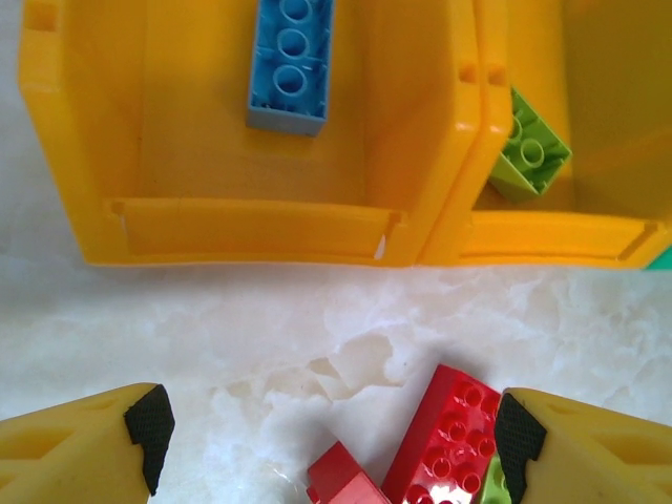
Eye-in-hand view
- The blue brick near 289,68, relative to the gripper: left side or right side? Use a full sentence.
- The lateral correction needed for the blue brick near 289,68 is to the left.
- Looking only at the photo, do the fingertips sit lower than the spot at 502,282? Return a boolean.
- True.
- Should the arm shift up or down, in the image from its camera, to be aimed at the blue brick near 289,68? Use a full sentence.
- Judging by the wrist camera, the tool tip reaches alignment with the blue brick near 289,68 by moving up.
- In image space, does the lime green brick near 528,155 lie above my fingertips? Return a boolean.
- True.
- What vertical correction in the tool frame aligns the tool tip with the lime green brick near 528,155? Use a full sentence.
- In the gripper's frame, the lime green brick near 528,155 sits relative to its pointing line, up or down, at 2.8 cm up.
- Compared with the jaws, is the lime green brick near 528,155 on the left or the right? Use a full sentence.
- The lime green brick near 528,155 is positioned to the gripper's right.
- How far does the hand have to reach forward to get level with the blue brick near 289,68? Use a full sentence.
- The forward offset of the blue brick near 289,68 from the gripper's fingertips along the approach axis is 11.4 cm.
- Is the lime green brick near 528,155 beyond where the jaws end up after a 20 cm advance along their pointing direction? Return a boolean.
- false
